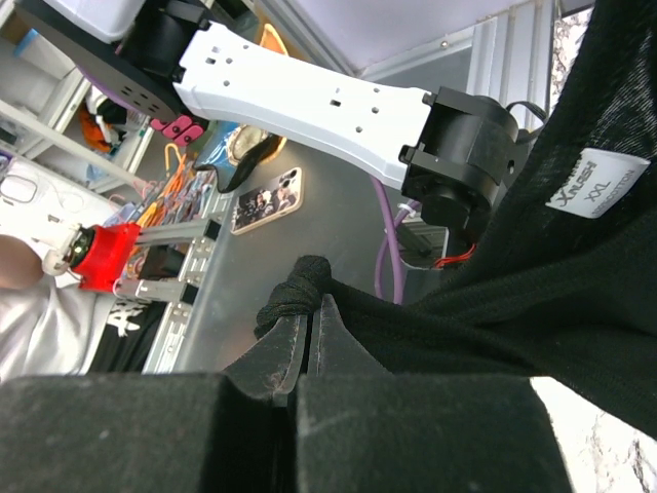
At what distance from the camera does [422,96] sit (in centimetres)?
29.0

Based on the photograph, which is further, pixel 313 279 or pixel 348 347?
pixel 313 279

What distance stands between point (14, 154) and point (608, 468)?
2256mm

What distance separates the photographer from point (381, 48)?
0.59m

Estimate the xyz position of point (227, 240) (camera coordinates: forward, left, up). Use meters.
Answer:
(0.671, 0.173, 0.013)

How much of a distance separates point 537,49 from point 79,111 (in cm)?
194.9

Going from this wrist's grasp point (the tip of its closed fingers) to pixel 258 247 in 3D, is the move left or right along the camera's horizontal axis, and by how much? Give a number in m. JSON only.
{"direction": "left", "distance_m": 0.104}

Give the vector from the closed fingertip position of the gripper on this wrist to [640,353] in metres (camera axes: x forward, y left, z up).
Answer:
(0.032, -0.146, -0.028)

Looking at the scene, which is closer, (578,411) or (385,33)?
(578,411)

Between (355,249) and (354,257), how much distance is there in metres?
0.01

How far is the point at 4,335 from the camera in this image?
2.596 ft

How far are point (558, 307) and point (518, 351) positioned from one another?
0.094ft

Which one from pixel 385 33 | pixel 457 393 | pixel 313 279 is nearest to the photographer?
pixel 457 393

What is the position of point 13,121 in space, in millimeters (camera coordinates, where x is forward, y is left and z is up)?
(1552, 1237, 495)

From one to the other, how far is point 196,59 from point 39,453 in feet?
1.07

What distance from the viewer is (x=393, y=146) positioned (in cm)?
28.6

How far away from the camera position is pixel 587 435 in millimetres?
280

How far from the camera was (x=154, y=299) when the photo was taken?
0.71m

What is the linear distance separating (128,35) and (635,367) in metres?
0.37

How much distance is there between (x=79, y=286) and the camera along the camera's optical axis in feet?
2.97

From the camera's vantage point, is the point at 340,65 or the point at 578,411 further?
the point at 340,65

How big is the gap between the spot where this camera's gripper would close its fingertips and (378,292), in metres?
0.29

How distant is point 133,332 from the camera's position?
88.2cm

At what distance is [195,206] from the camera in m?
1.46

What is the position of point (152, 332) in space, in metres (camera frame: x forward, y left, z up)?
(0.865, 0.386, -0.180)

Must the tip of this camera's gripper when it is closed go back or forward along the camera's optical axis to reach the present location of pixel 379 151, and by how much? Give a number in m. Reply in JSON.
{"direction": "forward", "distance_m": 0.138}

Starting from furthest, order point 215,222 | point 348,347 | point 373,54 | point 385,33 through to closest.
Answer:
1. point 215,222
2. point 373,54
3. point 385,33
4. point 348,347
